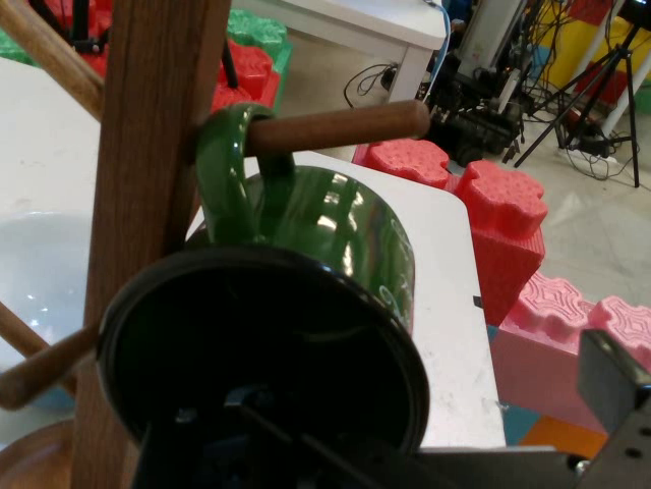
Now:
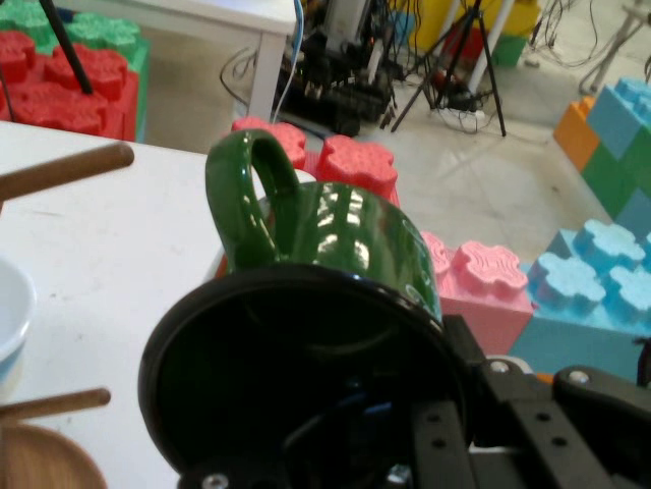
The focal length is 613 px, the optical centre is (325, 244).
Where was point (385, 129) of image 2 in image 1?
[507, 164]
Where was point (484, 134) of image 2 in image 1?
[615, 183]
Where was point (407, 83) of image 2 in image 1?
[534, 118]
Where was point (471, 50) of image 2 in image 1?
[608, 92]
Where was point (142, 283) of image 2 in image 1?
hidden
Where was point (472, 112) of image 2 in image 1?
[604, 158]
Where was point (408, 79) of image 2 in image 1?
[536, 115]
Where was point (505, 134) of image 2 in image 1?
[637, 186]
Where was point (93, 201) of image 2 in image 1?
hidden
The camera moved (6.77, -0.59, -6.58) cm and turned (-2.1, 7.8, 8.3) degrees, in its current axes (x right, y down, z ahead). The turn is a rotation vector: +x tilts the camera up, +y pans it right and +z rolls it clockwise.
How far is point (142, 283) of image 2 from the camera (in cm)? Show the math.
Same point in image 1: hidden, so can't triangulate
Depth by eye ≈ 60.1 cm
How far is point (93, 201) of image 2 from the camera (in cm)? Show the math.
Same point in image 1: hidden, so can't triangulate
Depth by eye ≈ 68.0 cm
